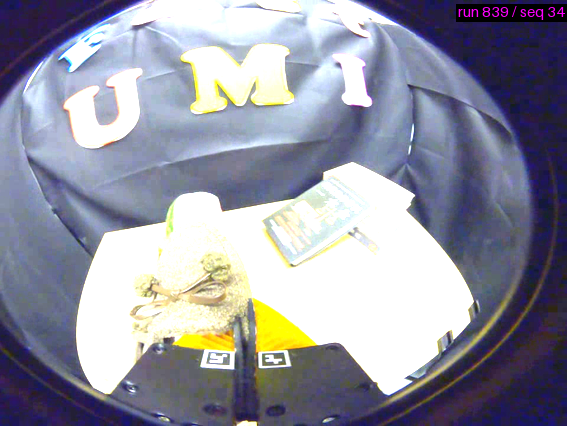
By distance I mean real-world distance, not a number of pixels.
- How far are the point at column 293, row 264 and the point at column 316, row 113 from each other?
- 24.4 in
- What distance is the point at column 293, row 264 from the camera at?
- 17.8 in
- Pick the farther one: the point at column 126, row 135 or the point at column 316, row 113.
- the point at column 316, row 113
